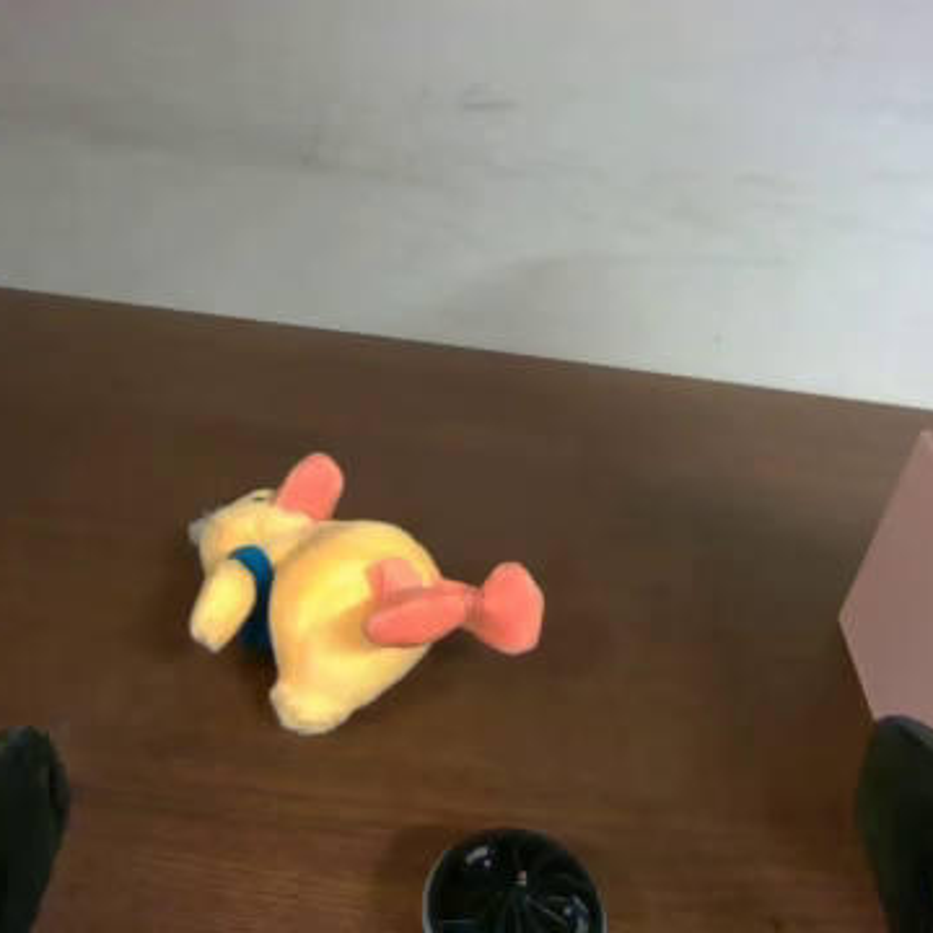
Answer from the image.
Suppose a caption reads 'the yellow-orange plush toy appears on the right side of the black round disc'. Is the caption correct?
no
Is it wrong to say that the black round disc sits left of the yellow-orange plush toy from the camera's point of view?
yes
